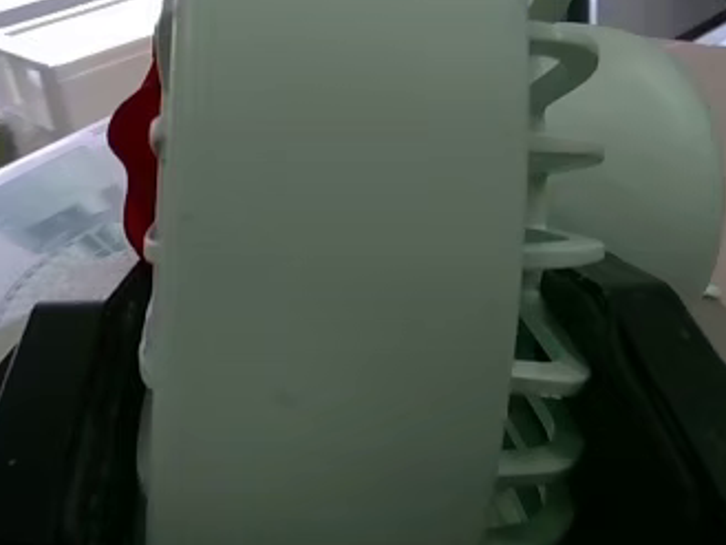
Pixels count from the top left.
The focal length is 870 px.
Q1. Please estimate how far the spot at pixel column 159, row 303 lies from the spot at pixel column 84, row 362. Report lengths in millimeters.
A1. 14 mm

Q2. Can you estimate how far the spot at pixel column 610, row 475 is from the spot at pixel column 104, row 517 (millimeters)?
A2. 39 mm

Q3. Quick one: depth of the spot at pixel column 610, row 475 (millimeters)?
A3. 71 mm

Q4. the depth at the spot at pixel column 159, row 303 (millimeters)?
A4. 56 mm

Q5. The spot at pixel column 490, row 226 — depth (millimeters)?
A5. 58 mm

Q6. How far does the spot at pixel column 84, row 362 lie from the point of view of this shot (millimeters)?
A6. 66 mm

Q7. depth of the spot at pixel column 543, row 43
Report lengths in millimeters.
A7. 70 mm

